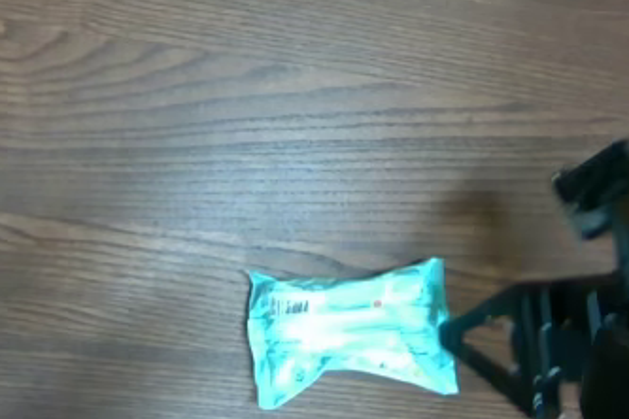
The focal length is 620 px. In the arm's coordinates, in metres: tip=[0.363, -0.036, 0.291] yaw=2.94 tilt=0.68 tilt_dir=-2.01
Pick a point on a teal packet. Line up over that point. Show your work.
Teal packet: at (331, 323)
Where the gripper would land: (159, 290)
Error right in the image: about 0.110 m
Error up in the image: about -0.020 m
Image right, in the arm's axes = (cos(yaw), sin(yaw)) = (cos(2.94), sin(2.94)) = (-0.980, 0.200)
Image up, in the arm's axes = (-sin(yaw), cos(yaw)) = (-0.200, -0.980)
Move = error right * image right + error up * image up = 0.110 * (-0.980, 0.200) + (-0.020) * (-0.200, -0.980) = (-0.104, 0.042) m
Goal = tip + move = (0.363, -0.036) + (-0.104, 0.042) = (0.259, 0.006) m
Length of the move = sqrt((-0.104)^2 + 0.042^2) = 0.112 m
Lined up before the move (within 0.02 m)? 0.112 >= 0.02, so no
